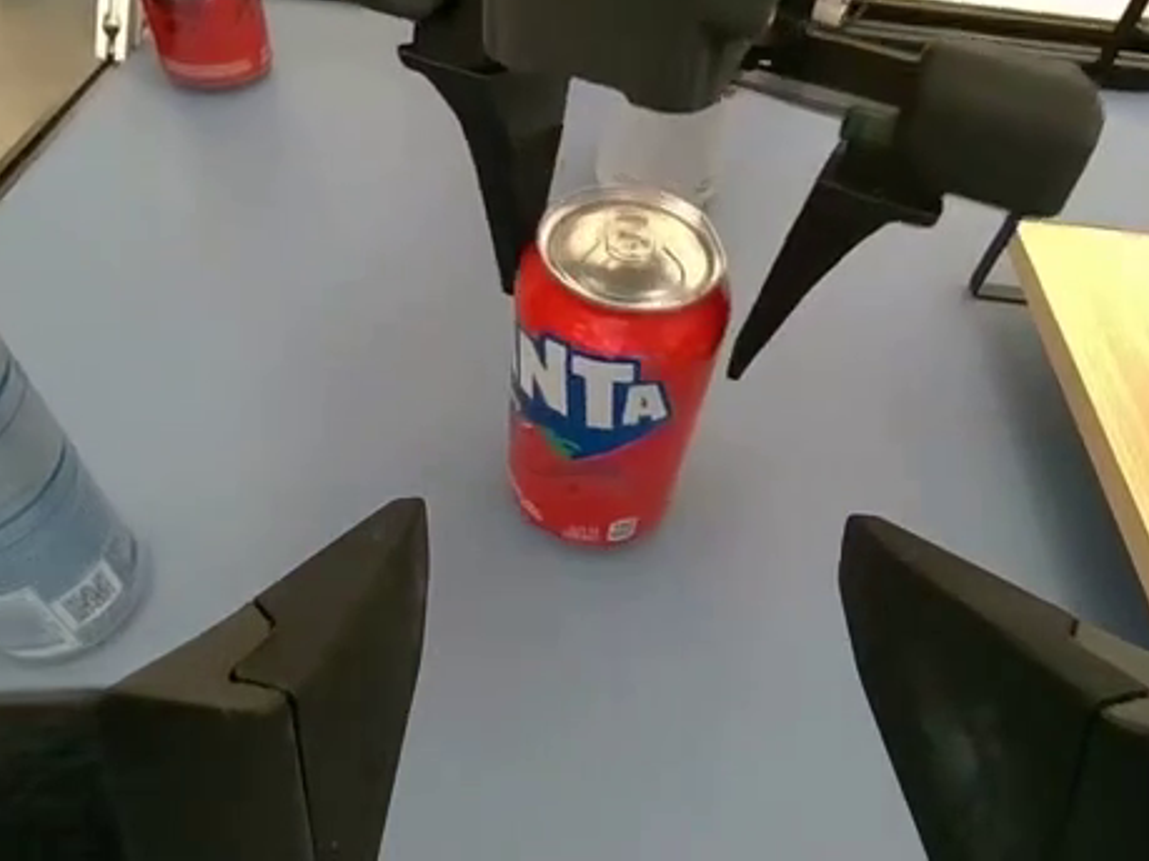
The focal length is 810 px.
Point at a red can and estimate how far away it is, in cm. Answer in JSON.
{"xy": [624, 264], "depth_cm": 22.1}
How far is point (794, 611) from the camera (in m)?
0.30
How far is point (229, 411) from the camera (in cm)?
33.8
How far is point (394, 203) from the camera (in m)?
0.43
